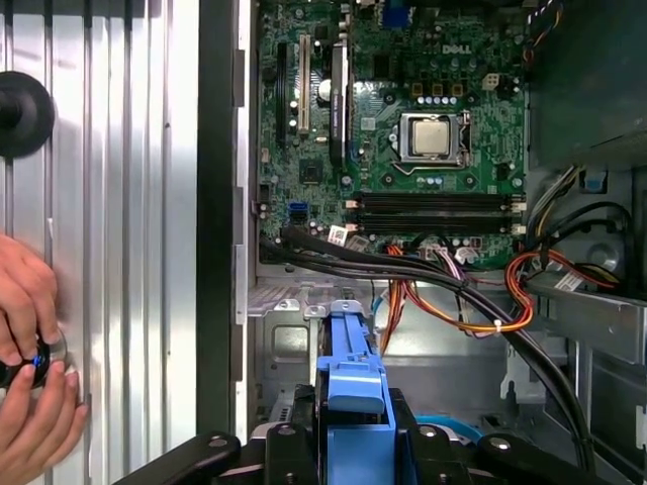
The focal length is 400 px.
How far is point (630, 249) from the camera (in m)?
0.36
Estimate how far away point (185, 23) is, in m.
0.39
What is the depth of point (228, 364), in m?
0.22
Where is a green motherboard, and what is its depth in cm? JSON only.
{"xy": [446, 70], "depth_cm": 36.4}
